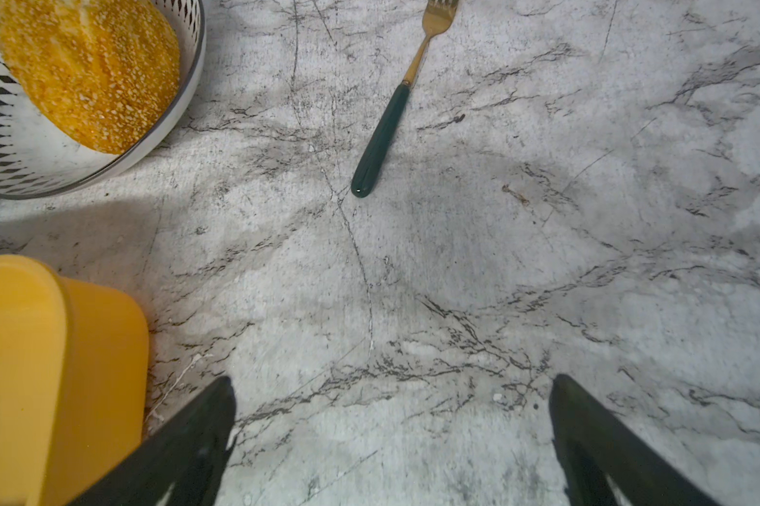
> Which way should the end effector shift to line up with the seeded bread roll at (86, 50), left or right? Reply in plain English.
Should be left.
> Which way should the end effector shift to line up with the yellow storage box at (16, 372), left or right? Reply in plain English.
Should be left.
> pointing at the green-handled fork at (408, 77): required horizontal and vertical move
Reply in plain English.
I'd say 9 millimetres right and 64 millimetres up.
> How far to go forward till I'm level with the seeded bread roll at (86, 50)? Reply in plain English.
160 millimetres more.
